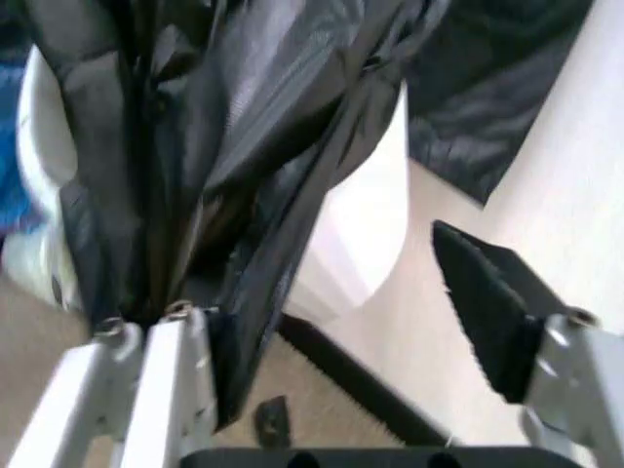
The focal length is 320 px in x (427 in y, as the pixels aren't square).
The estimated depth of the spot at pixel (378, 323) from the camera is 18.2 in.
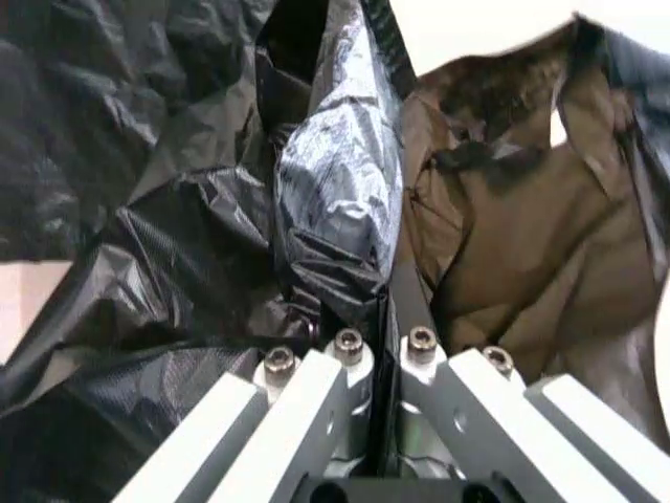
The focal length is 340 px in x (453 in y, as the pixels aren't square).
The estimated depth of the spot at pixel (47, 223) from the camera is 10.7 in.
